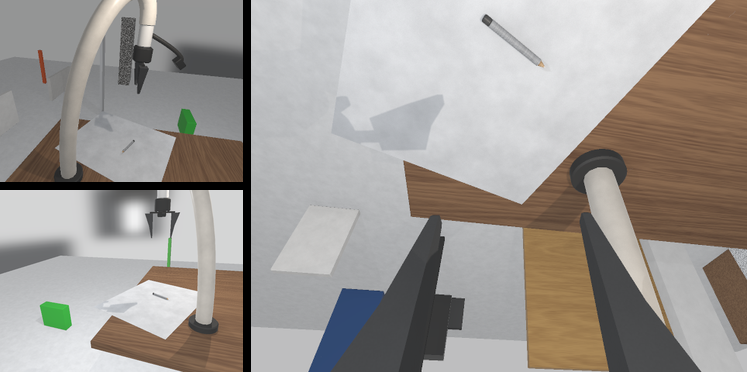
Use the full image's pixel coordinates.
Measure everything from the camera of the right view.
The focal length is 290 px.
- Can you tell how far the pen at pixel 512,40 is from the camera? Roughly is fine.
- 33 centimetres
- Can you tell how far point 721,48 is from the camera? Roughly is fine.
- 33 centimetres
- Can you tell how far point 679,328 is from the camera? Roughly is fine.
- 138 centimetres
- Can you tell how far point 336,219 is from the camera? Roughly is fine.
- 199 centimetres
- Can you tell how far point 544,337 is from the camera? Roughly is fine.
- 133 centimetres
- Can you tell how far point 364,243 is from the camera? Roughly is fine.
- 240 centimetres
